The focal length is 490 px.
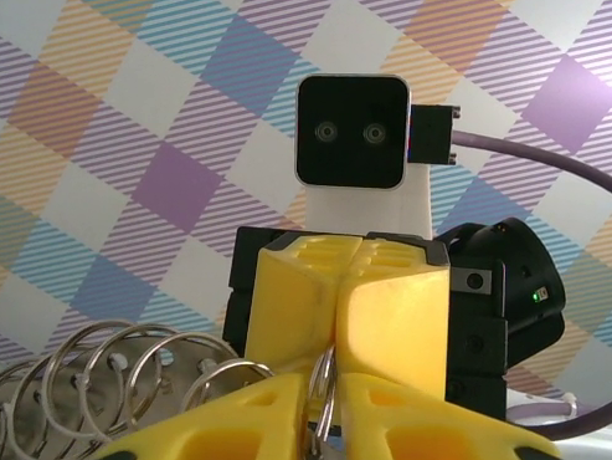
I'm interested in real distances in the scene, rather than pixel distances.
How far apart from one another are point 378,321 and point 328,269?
0.68 inches

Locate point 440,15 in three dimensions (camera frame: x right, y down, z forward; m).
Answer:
(0.157, -0.251, 0.556)

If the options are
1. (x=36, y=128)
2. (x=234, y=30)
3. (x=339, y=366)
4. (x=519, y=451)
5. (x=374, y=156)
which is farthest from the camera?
(x=36, y=128)

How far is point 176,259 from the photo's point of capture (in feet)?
2.116

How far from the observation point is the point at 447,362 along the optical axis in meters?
0.173

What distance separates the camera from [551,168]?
1.969 feet

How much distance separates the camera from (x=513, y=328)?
0.247 meters

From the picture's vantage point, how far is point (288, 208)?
2.045ft

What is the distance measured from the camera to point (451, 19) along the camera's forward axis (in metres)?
0.556

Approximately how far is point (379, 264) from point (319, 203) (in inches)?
2.87

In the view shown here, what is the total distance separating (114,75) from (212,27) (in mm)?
134

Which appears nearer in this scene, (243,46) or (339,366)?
(339,366)

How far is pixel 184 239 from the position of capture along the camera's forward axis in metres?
0.638

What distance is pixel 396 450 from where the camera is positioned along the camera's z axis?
7.1cm

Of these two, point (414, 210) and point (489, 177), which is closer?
point (414, 210)

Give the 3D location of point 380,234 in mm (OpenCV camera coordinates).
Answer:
(26, 1, 168)

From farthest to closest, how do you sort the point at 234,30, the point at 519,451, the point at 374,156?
the point at 234,30 → the point at 374,156 → the point at 519,451

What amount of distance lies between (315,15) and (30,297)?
523 millimetres

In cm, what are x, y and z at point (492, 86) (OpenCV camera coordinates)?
(22.5, -17.3, 57.5)

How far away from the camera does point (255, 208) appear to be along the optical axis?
62.5cm

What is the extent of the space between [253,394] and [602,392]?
75.6 cm

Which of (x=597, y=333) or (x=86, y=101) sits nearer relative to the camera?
(x=86, y=101)

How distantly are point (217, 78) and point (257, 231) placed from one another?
45.1 cm
